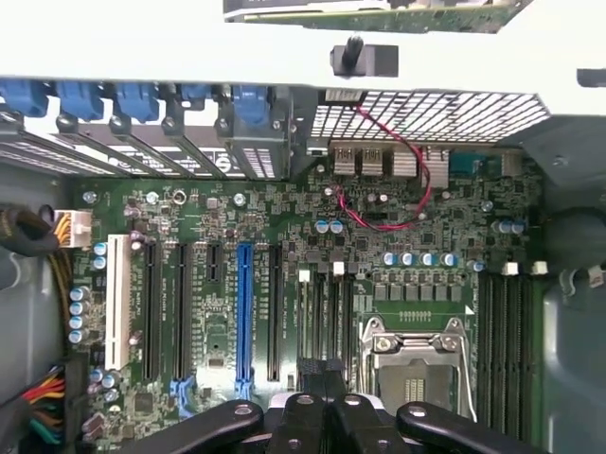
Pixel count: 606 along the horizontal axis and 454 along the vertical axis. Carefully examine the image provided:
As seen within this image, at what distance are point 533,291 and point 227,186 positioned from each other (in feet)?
0.731

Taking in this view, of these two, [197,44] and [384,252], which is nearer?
[197,44]

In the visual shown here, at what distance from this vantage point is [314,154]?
231 millimetres

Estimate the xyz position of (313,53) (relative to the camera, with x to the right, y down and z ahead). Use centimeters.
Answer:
(0.3, -5.0, 10.4)

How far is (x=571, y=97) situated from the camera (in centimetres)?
12.2

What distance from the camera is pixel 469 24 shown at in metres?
0.208

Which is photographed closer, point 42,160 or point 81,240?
point 42,160

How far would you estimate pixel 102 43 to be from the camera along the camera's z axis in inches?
3.98

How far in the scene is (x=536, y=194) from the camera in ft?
0.858

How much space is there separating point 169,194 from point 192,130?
11.3 centimetres

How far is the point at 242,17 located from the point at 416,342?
0.736 ft

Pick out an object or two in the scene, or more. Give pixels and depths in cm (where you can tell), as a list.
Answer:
- socket (416, 363): 25.2 cm
- red wire (426, 173)

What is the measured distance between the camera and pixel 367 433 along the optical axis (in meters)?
0.081

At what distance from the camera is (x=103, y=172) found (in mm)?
230

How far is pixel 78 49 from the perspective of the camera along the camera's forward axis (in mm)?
101

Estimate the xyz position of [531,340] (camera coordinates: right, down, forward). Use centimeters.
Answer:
(16.0, 7.6, 25.7)

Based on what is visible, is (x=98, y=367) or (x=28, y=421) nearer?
(x=28, y=421)

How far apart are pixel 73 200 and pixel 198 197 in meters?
0.086
